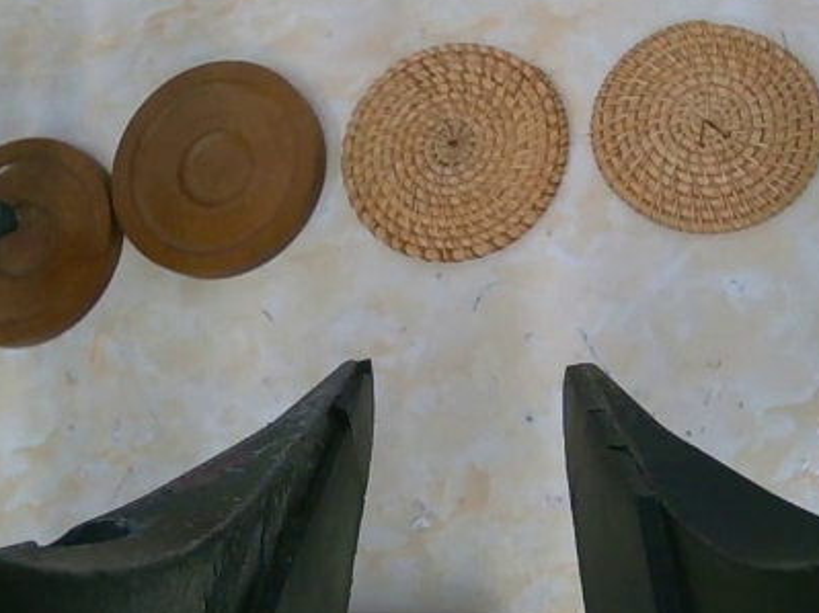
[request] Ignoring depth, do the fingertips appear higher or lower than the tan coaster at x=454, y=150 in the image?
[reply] lower
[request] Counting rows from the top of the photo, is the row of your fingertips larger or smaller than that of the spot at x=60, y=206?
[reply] larger
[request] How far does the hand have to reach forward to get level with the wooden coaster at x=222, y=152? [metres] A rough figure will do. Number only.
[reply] 0.22
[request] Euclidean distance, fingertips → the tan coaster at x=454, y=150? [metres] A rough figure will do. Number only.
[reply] 0.23
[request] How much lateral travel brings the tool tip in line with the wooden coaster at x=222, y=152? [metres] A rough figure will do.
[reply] 0.13 to the left
